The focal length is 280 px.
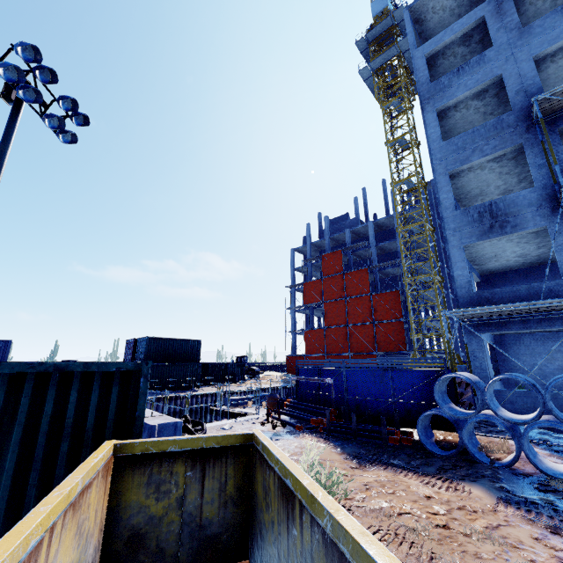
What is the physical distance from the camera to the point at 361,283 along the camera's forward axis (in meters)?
40.5

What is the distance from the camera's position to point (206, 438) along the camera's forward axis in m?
3.59

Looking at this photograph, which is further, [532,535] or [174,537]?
[532,535]

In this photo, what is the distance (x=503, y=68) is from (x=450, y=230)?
8.08 metres

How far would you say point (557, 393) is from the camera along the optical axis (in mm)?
10031

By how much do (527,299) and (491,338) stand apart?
7.28 metres

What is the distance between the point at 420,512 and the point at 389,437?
13.2ft

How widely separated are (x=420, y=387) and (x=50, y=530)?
10730mm

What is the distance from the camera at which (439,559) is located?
3906 millimetres

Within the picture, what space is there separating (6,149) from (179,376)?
24.0 meters

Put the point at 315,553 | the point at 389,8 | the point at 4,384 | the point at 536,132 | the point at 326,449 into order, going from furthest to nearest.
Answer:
the point at 389,8, the point at 536,132, the point at 326,449, the point at 4,384, the point at 315,553

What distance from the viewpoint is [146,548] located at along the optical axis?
3.21 metres

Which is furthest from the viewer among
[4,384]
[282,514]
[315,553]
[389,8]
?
[389,8]

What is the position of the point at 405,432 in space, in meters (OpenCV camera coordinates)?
(4.05, 4.95, 9.23)

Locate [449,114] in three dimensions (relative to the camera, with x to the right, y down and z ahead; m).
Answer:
(9.68, -9.58, 16.17)

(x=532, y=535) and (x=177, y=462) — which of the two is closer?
(x=177, y=462)

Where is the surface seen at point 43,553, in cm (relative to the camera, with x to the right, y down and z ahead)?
(-147, 168, 174)

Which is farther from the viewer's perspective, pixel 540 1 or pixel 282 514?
pixel 540 1

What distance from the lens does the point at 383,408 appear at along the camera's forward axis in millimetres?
10805

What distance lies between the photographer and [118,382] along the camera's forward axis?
4.33m

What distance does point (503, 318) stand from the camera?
1147 centimetres

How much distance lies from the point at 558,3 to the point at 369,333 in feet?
105

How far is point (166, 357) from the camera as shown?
2902 centimetres
